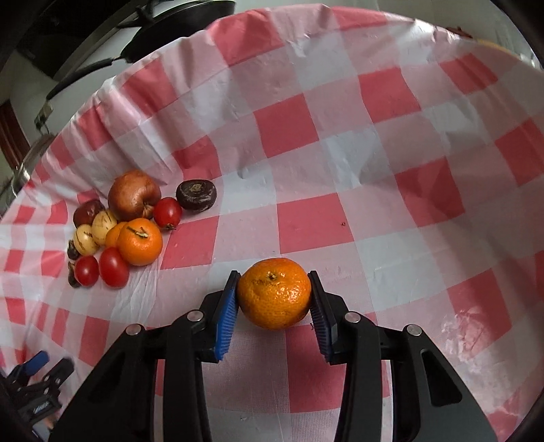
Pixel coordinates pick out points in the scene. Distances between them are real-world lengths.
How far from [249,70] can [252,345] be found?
0.222 meters

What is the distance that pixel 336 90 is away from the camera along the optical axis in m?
0.158

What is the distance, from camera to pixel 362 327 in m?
0.068

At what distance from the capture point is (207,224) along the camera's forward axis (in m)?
0.196

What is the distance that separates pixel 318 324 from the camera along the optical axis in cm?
8.5

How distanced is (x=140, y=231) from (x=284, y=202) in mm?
132

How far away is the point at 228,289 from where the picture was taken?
0.099 m

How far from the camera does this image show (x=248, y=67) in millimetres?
152

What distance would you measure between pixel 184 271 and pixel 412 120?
24.5 cm

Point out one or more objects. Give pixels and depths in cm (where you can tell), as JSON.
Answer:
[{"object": "dark pan", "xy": [177, 27]}, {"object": "red-and-white checked cloth", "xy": [306, 143], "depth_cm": 19.0}, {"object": "orange mandarin", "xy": [273, 293], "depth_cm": 9.3}, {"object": "dark chestnut", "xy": [196, 195], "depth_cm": 19.6}, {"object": "reddish apple", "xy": [133, 195], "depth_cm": 18.8}]

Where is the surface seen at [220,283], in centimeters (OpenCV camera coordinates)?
(-3.9, 4.3, 15.1)

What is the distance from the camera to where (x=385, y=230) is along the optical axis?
0.476 feet

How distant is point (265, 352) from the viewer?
0.111 metres

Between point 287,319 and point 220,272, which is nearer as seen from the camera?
point 287,319

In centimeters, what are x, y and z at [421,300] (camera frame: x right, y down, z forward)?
(9.6, 4.8, 10.4)

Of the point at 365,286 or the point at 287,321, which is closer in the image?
the point at 287,321

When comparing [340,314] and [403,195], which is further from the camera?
[403,195]

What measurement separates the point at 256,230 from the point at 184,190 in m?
0.087
